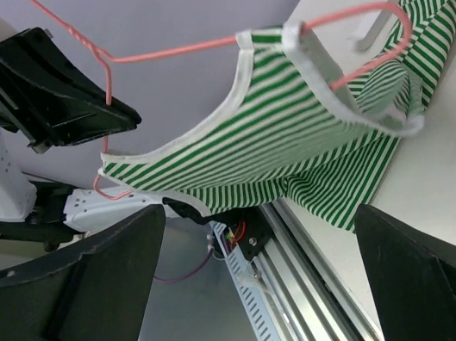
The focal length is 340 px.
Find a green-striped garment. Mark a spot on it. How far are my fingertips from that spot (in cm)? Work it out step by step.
Where the fingertips would meet: at (258, 212), depth ≈ 14.9 cm
Green-striped garment: at (279, 91), depth ≈ 26.3 cm
Ahead = object depth - fingertip depth = 26.3 - 14.9 = 11.4 cm
Right of the fingertips ≈ 1.5 cm
Down from the fingertips ≈ -7.9 cm
Total distance = √(ahead² + right² + down²) = √(11.4² + 1.5² + (-7.9)²) = 14.0 cm
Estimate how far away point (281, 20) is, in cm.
78.1
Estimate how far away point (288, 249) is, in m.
0.508
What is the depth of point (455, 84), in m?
0.397
